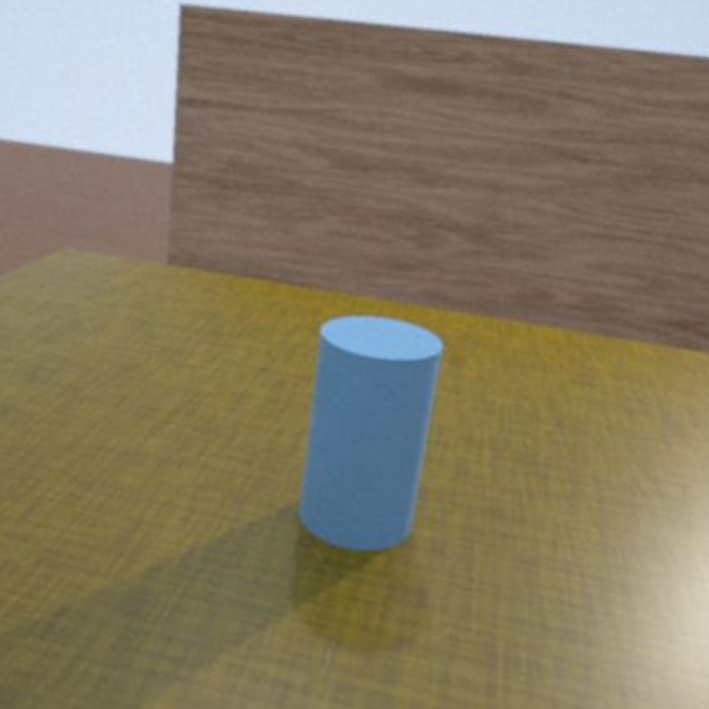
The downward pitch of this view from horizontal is 21 deg.
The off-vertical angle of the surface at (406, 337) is 90 deg.
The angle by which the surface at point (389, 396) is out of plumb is 0 deg.
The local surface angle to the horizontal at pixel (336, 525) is 90 deg.
